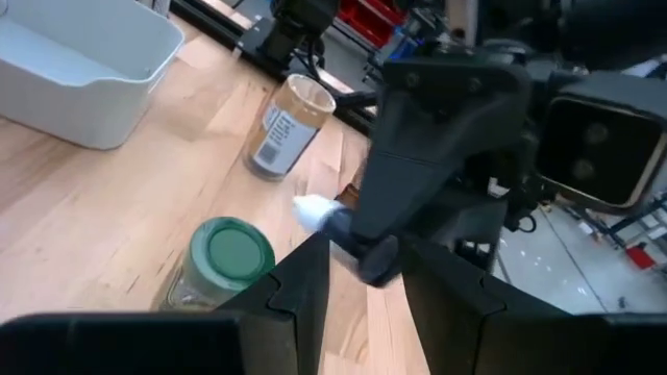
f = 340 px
Q: What's the straight-line gap from fingertip to the white cap located at column 314, row 207? Use cm. Just the number.
A: 2.9
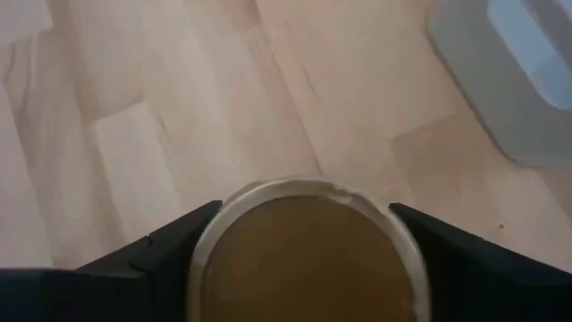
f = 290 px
Q: What's the straight-line gap from fingertip to the grey bin located at column 501, row 39? Use cm. Just the number.
A: 17.7
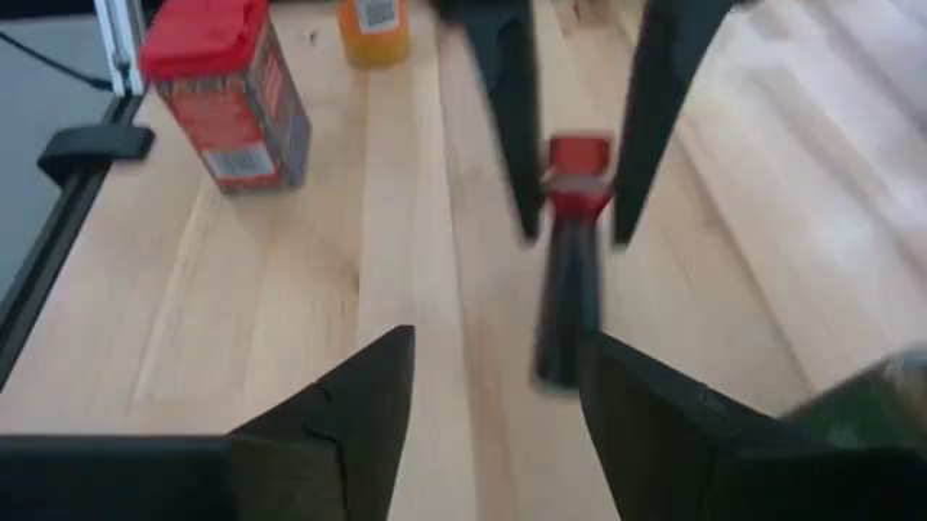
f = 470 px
Q: What's the straight-line gap from fingertip to the red-lidded can located at column 213, row 65? Use cm. Just the number.
A: 17.3
